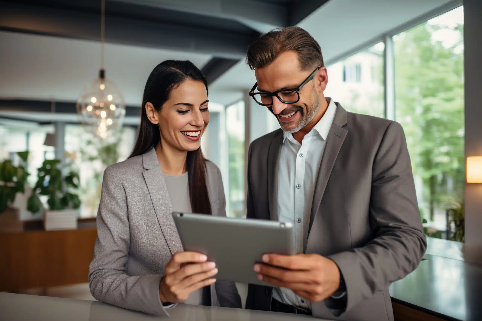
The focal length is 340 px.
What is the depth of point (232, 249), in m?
0.94
